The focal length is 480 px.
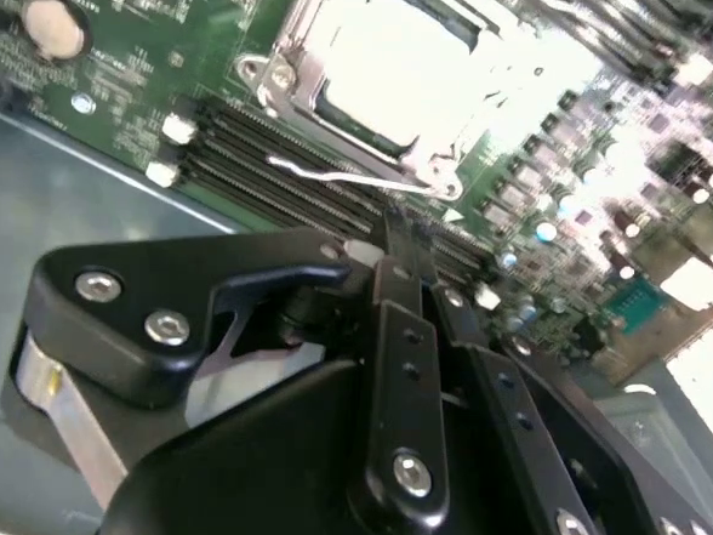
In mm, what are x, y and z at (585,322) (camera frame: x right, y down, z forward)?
(115, 27, 239)

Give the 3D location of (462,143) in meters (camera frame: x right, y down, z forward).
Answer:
(0.042, -0.049, 0.191)

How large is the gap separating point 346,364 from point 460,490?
0.028 meters

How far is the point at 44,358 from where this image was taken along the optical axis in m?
0.071

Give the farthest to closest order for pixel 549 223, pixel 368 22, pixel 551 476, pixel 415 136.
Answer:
pixel 549 223, pixel 415 136, pixel 368 22, pixel 551 476

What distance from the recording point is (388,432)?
2.63 inches

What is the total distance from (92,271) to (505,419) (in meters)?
0.071

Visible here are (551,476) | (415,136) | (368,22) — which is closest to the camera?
(551,476)

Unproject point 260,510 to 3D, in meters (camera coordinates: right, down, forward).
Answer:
(-0.011, 0.029, 0.057)

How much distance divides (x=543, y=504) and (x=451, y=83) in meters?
0.150

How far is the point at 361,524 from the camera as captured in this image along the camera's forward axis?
6.0 cm

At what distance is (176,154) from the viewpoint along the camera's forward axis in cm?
18.5

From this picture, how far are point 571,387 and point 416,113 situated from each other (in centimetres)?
11.6

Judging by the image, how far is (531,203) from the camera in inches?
8.16

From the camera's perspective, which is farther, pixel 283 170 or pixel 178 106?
pixel 283 170

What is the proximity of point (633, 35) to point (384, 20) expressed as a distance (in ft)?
0.292

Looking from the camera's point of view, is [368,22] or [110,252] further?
[368,22]

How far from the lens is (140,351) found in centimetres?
6.6

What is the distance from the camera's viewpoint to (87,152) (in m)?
0.200

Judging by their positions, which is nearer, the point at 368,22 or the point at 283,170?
the point at 368,22

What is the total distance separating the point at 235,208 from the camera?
0.214 m

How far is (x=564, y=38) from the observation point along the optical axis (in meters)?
0.172
